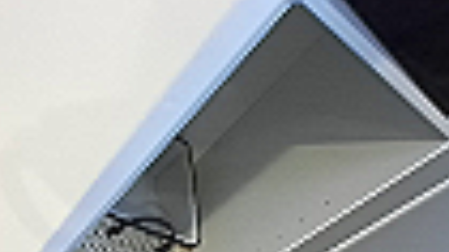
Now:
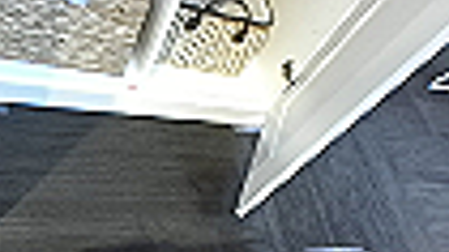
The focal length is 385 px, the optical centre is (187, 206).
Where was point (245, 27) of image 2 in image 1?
[169, 243]
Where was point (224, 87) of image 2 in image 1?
out of view
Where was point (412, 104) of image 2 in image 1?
out of view
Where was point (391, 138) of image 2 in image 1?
out of view
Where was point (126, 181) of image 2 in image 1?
out of view
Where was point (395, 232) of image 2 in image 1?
out of view
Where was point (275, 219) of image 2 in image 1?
out of view
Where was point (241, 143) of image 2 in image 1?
out of view
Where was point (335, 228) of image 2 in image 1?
out of view
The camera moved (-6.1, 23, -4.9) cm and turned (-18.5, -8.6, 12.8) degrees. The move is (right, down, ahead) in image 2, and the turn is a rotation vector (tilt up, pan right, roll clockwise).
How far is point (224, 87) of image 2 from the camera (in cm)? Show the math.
Same point in image 1: out of view, so can't triangulate
Depth ≈ 105.8 cm
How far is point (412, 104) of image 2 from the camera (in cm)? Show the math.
Same point in image 1: out of view, so can't triangulate
Depth ≈ 160.5 cm
